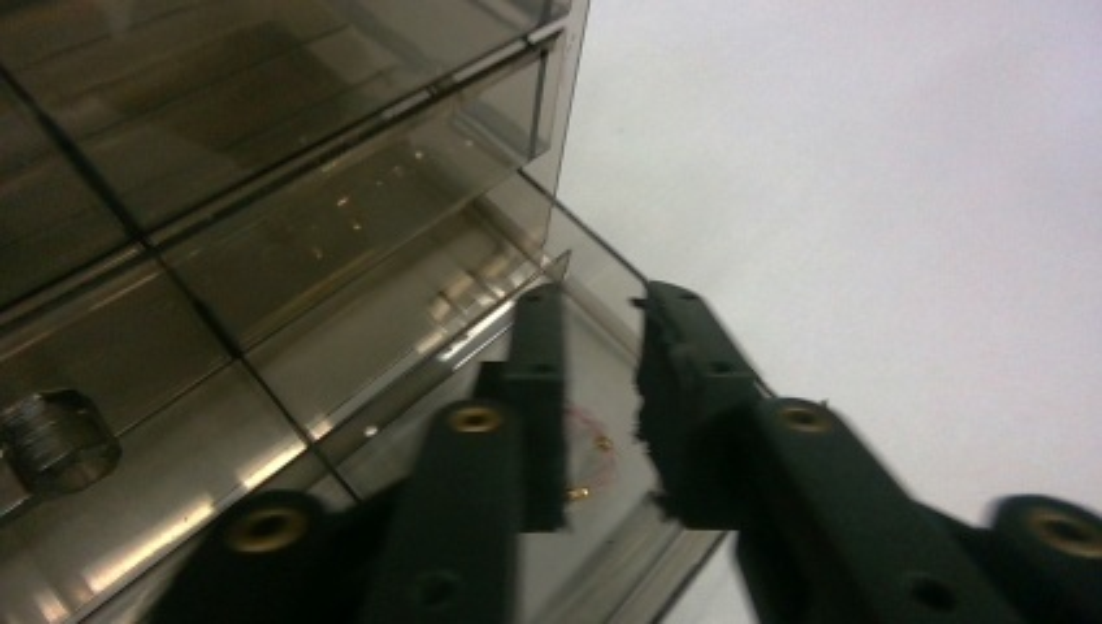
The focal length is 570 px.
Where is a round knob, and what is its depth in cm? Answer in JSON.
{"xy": [53, 443], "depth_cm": 7.1}
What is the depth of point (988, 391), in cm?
16.0
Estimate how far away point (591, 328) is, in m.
0.151
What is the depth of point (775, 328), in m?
0.162
